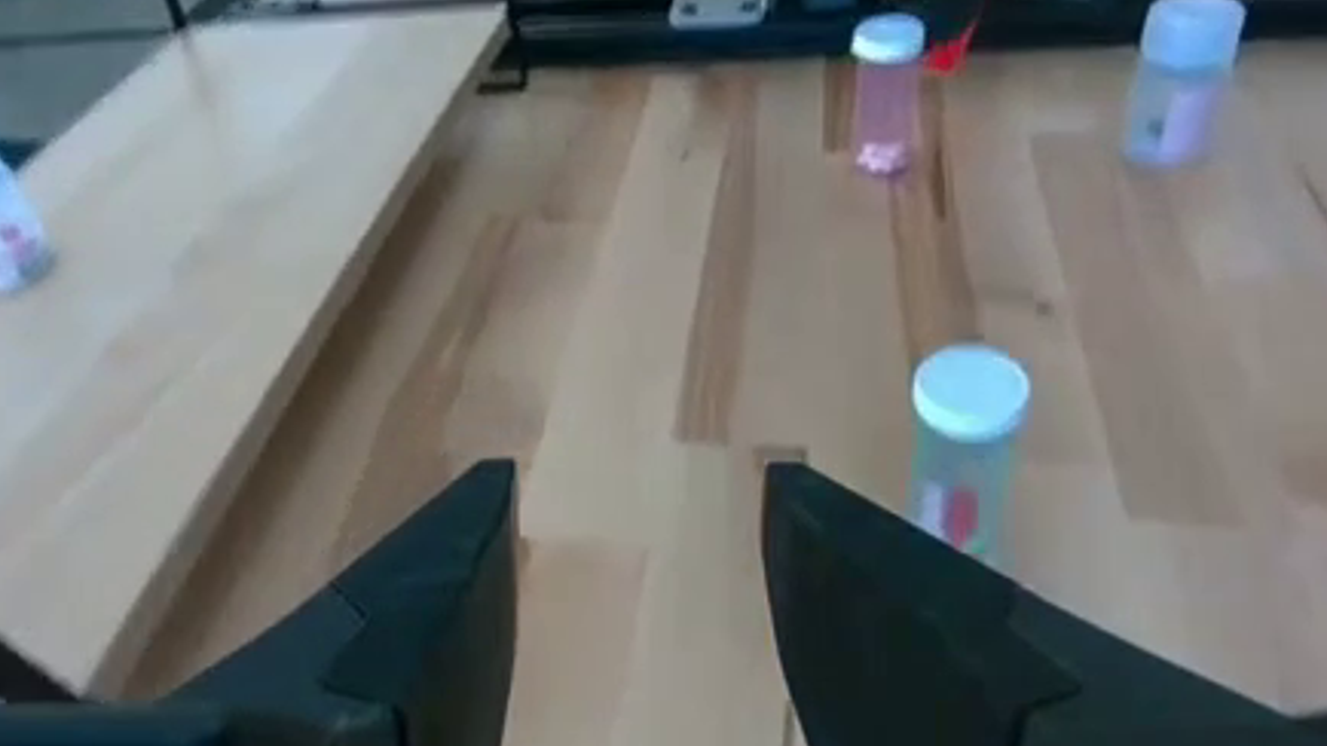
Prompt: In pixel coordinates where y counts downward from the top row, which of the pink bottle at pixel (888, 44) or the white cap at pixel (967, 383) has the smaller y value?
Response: the pink bottle

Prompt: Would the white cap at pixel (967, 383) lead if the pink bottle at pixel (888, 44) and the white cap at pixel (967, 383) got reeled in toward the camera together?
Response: yes

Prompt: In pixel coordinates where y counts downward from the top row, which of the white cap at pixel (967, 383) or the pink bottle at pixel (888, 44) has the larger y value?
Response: the white cap

